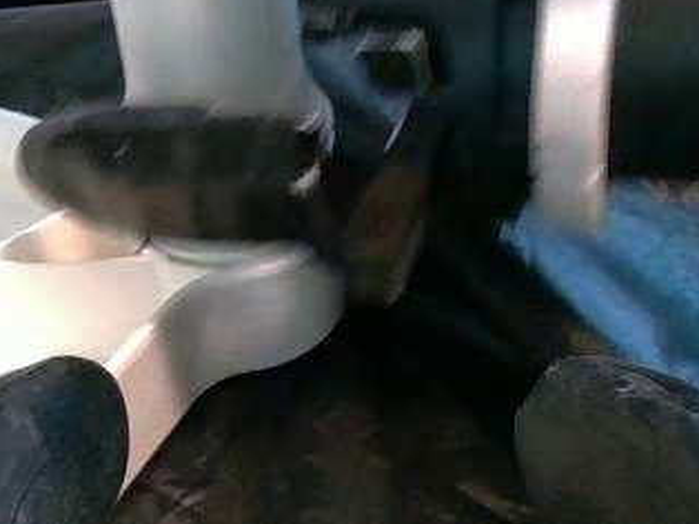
<question>how far between the spot at 469,476 and the corner socket at 254,316</question>
<answer>A string stretched from the spot at 469,476 to the corner socket at 254,316 would measure 52 millimetres.</answer>
<question>Report the depth difference of the corner socket at 254,316 with respect to the spot at 555,145.</question>
<answer>The corner socket at 254,316 is more remote from the camera than the spot at 555,145 by 31 millimetres.</answer>
<question>Depth of the spot at 469,476 from the viewer?</question>
<answer>The camera is separated from the spot at 469,476 by 170 millimetres.</answer>
<question>What's the distance between the spot at 163,238 and the spot at 555,145?</question>
<answer>Going straight from the spot at 163,238 to the spot at 555,145 covers 77 millimetres.</answer>
<question>how far away is the spot at 163,238 from the camera in this shot</question>
<answer>In camera coordinates, the spot at 163,238 has a depth of 177 millimetres.</answer>
<question>If I'm looking through this camera, how far away is the spot at 682,287?</question>
<answer>The camera is separated from the spot at 682,287 by 206 millimetres.</answer>
<question>From the spot at 178,196, how far is the spot at 666,507?</question>
<answer>From the spot at 178,196 to the spot at 666,507 it is 113 millimetres.</answer>
<question>Given 290 millimetres, is the spot at 178,196 nearer the camera than that? True or false?</question>
<answer>true</answer>
